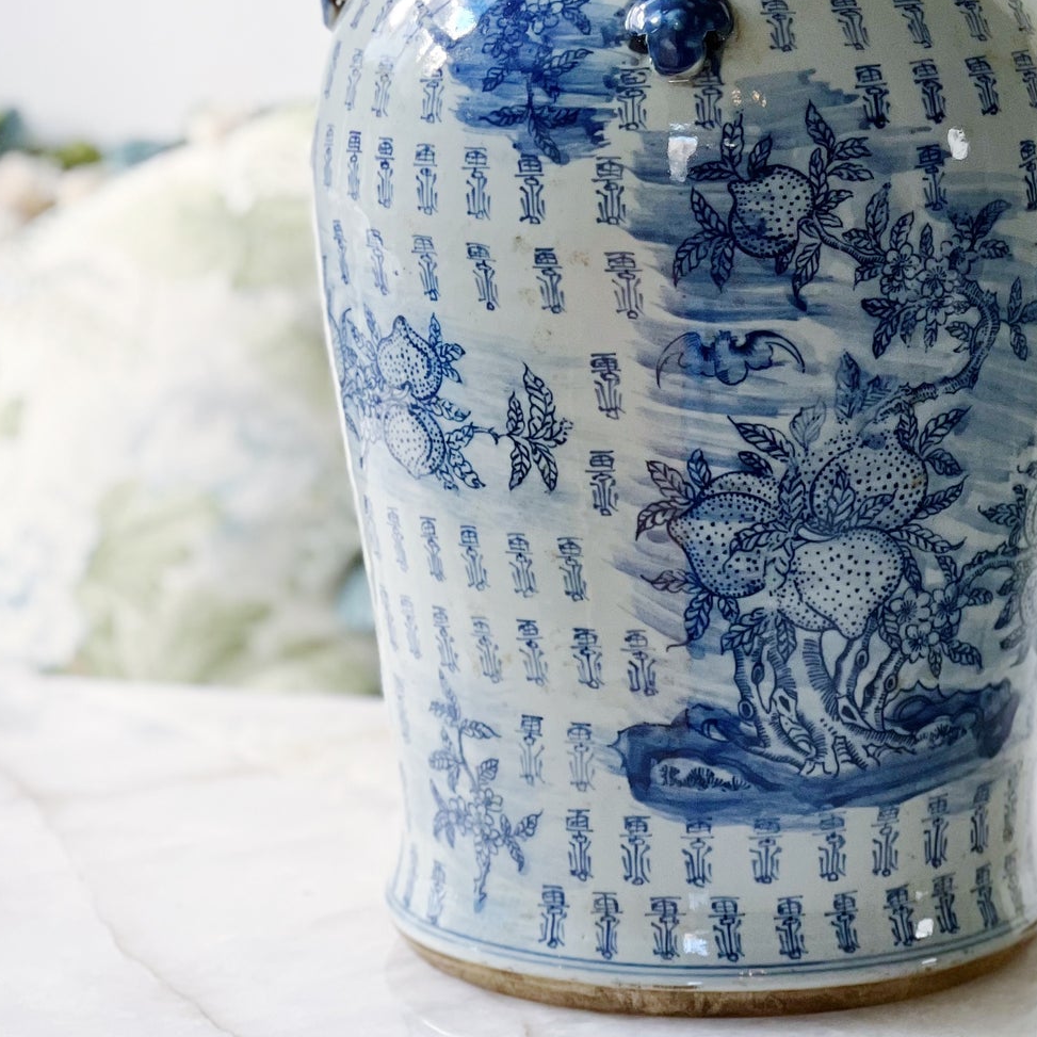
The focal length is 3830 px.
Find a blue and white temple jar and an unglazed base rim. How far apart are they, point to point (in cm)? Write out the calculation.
Blue and white temple jar: pixel (713, 307), depth ≈ 108.6 cm
Unglazed base rim: pixel (724, 998), depth ≈ 115.4 cm
Offset across the image ≈ 21.0 cm
Depth offset = 115.4 − 108.6 = 6.8 cm
Total distance = √(offset across the image² + depth offset²) = √(21.0² + 6.8²) = 22.1 cm
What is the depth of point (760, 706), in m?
1.13
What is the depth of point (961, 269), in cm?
110.0
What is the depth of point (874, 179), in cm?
108.3
